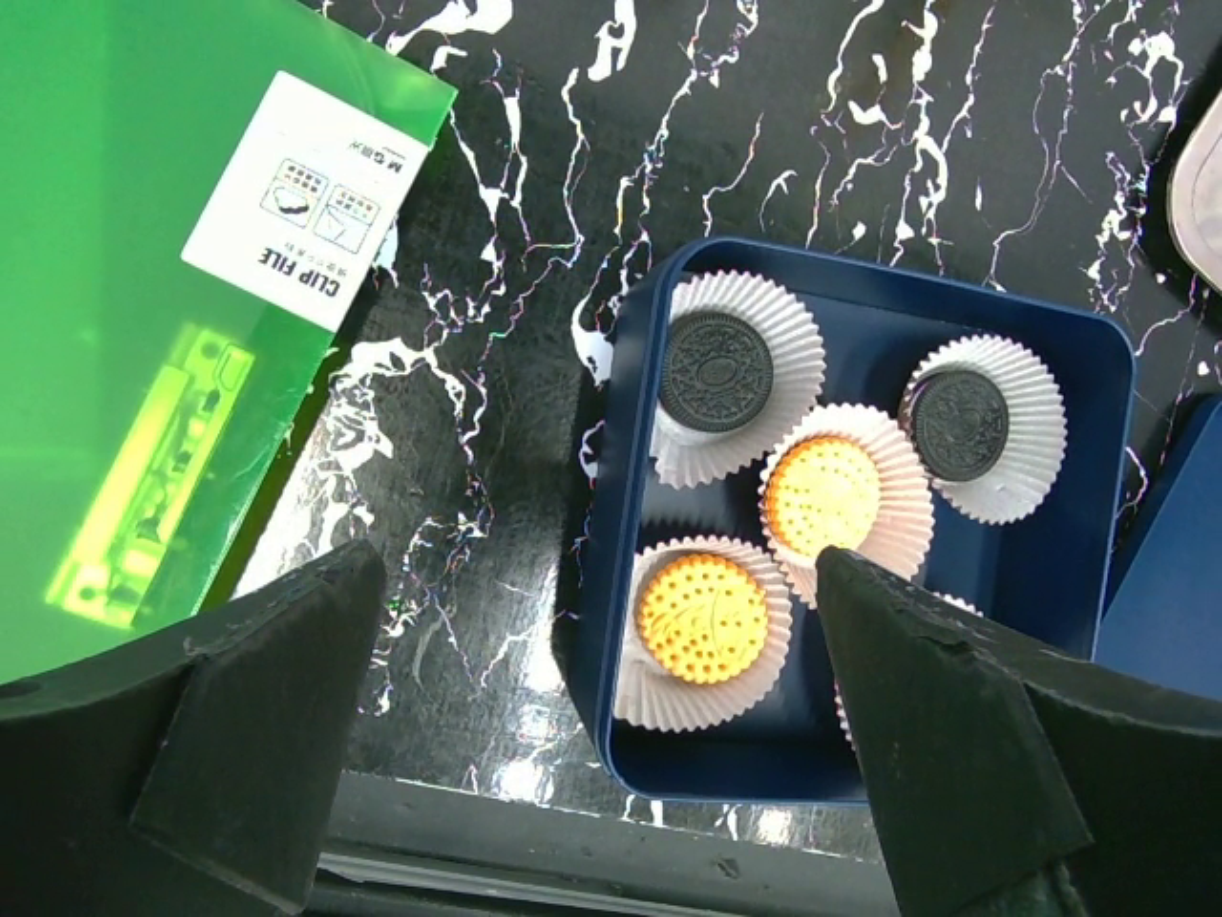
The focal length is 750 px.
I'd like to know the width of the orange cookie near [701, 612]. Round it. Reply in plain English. About 5 cm.
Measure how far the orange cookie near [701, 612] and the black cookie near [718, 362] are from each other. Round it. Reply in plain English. Just about 9 cm.
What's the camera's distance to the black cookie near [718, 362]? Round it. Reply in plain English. Its depth is about 28 cm.
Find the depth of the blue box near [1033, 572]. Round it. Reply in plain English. I'd say 30 cm.
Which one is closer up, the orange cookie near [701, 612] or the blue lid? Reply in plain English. The nearer one is the orange cookie.
